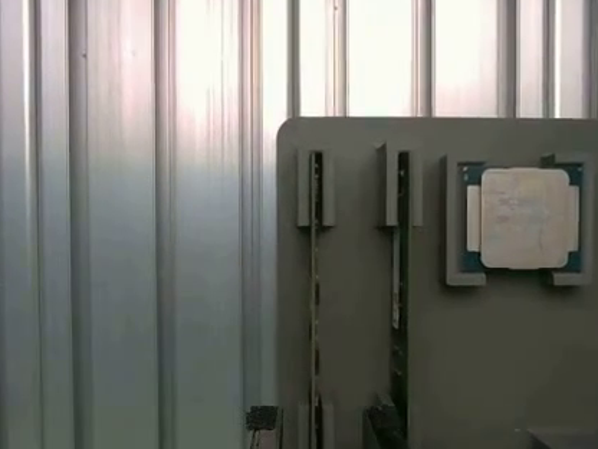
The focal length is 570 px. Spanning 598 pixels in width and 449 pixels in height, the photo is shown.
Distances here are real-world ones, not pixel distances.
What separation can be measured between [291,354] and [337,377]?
0.075ft

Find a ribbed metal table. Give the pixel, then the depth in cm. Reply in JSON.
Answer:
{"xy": [53, 261], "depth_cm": 26.0}

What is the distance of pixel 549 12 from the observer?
26.9 cm

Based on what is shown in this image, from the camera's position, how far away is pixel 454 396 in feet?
0.829

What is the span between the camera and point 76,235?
0.261m

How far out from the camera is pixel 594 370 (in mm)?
255

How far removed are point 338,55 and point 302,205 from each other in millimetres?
79

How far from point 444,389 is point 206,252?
0.410 ft

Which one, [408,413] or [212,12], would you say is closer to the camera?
[408,413]

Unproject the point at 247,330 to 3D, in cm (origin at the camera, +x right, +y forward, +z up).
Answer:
(-2.4, 26.1, -4.9)

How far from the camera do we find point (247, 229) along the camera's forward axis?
0.864 ft

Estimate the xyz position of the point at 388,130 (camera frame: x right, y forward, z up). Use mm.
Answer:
(40, 257, 42)

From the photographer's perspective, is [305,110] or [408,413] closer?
[408,413]

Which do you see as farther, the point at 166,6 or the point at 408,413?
the point at 166,6

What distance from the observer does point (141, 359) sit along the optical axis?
259 mm

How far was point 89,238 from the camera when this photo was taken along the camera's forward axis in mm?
260

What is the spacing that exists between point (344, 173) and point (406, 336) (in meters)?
0.076

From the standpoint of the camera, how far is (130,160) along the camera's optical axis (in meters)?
0.262
